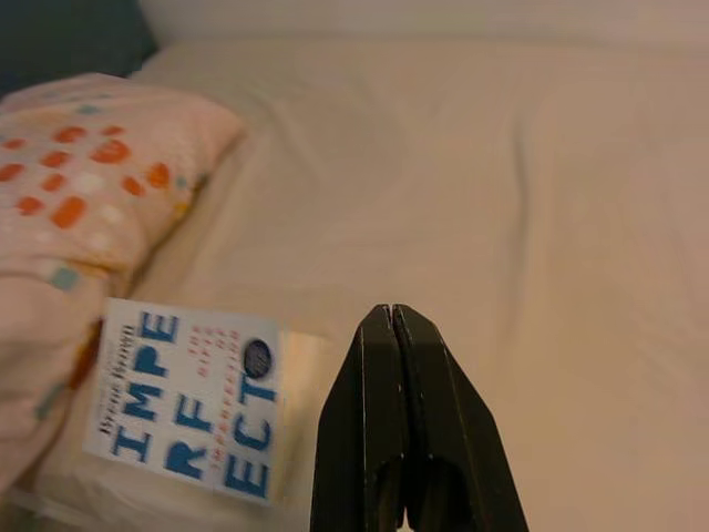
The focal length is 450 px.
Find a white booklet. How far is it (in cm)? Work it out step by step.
Pixel: (185, 410)
Endpoints: (176, 478), (203, 312)
Size in pixels = √((203 − 176)² + (478 − 312)²) = 168 px
Actual size ≈ 14.1 cm
Depth = focal length × actual size ÷ size in pixels = 450 × 14.1 ÷ 168 = 37.8 cm
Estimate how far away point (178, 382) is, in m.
0.402
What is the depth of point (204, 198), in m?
0.619
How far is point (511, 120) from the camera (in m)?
0.640
